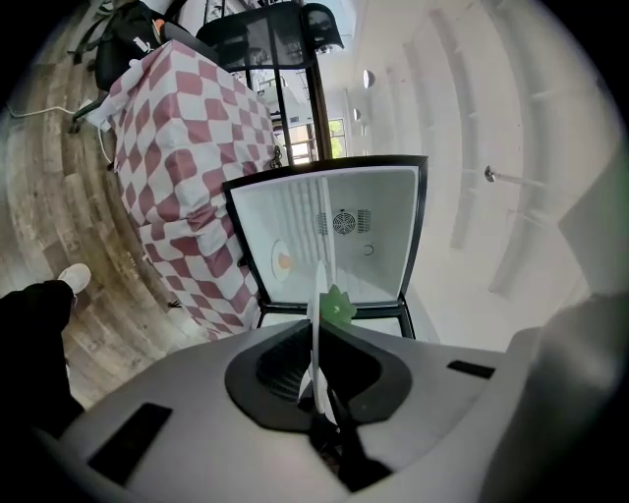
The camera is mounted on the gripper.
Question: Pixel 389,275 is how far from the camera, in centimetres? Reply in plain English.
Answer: Looks like 44.2 cm.

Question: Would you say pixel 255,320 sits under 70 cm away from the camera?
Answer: yep

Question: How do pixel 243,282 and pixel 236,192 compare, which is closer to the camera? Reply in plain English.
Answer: Pixel 236,192, it seems.

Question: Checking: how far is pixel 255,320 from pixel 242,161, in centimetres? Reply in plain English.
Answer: Roughly 51.4 cm in a straight line.

